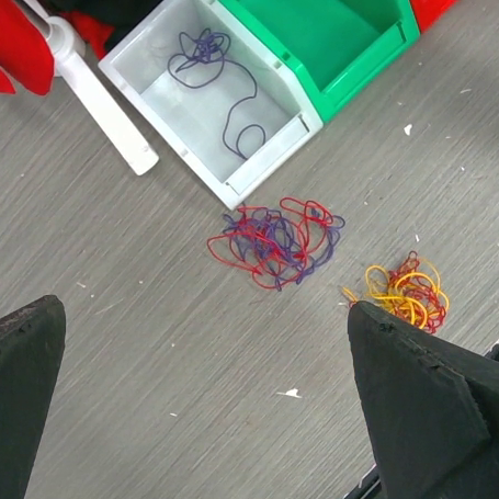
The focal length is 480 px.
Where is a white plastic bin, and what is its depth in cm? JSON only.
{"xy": [184, 112], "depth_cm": 50.1}
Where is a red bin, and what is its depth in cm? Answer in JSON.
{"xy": [427, 7], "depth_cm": 42.6}
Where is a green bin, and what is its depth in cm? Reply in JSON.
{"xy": [337, 26], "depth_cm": 48.0}
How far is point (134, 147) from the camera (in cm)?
48.8
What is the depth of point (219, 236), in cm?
48.6
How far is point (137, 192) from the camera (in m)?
0.508
